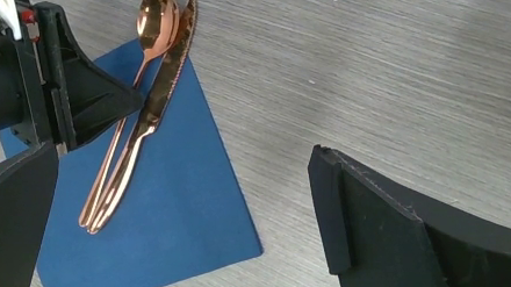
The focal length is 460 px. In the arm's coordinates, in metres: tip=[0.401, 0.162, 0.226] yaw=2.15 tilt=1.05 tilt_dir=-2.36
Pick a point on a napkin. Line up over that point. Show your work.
Napkin: at (180, 225)
Spot straight below the gripper: (277, 164)
Error right in the picture ≈ -0.078 m
Error up in the picture ≈ -0.049 m
Picture right, in the arm's axes = (cos(yaw), sin(yaw)) = (cos(2.15), sin(2.15)) = (-0.547, 0.837)
Picture up, in the arm's axes = (-sin(yaw), cos(yaw)) = (-0.837, -0.547)
Move = error right × picture right + error up × picture up = -0.078 × (-0.547, 0.837) + (-0.049) × (-0.837, -0.547) = (0.084, -0.038) m
Target = tip + move = (0.401, 0.162) + (0.084, -0.038) = (0.485, 0.124) m
Length of the move = √(0.084² + (-0.038)²) = 0.092 m
Lined up before the move (within 0.02 m)? 0.092 ≥ 0.02, so no
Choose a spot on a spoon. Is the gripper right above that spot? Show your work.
Spoon: at (159, 8)
Spot straight below the gripper: (277, 164)
Error right in the picture ≈ -0.085 m
Error up in the picture ≈ 0.120 m
Picture right, in the arm's axes = (cos(yaw), sin(yaw)) = (cos(2.15), sin(2.15)) = (-0.547, 0.837)
Picture up, in the arm's axes = (-sin(yaw), cos(yaw)) = (-0.837, -0.547)
Move = error right × picture right + error up × picture up = -0.085 × (-0.547, 0.837) + 0.120 × (-0.837, -0.547) = (-0.054, -0.137) m
Target = tip + move = (0.401, 0.162) + (-0.054, -0.137) = (0.347, 0.025) m
Length of the move = √((-0.054)² + (-0.137)²) = 0.147 m
Lined up (within 0.02 m)? 0.147 ≥ 0.02, so no
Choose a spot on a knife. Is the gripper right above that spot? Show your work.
Knife: at (170, 70)
Spot straight below the gripper: (277, 164)
Error right in the picture ≈ -0.085 m
Error up in the picture ≈ 0.076 m
Picture right, in the arm's axes = (cos(yaw), sin(yaw)) = (cos(2.15), sin(2.15)) = (-0.547, 0.837)
Picture up, in the arm's axes = (-sin(yaw), cos(yaw)) = (-0.837, -0.547)
Move = error right × picture right + error up × picture up = -0.085 × (-0.547, 0.837) + 0.076 × (-0.837, -0.547) = (-0.017, -0.113) m
Target = tip + move = (0.401, 0.162) + (-0.017, -0.113) = (0.384, 0.049) m
Length of the move = √((-0.017)² + (-0.113)²) = 0.114 m
Lined up (within 0.02 m)? 0.114 ≥ 0.02, so no
